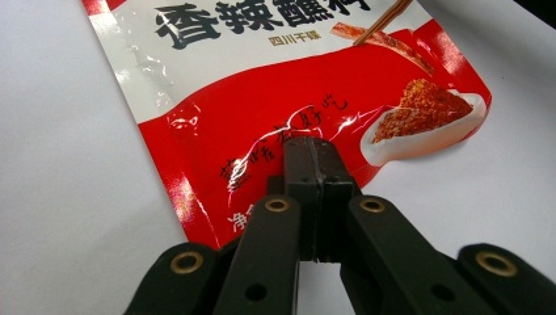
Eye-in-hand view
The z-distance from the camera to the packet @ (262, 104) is 102 millimetres.
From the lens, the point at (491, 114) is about 168 millimetres away.
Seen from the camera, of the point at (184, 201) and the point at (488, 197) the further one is the point at (488, 197).
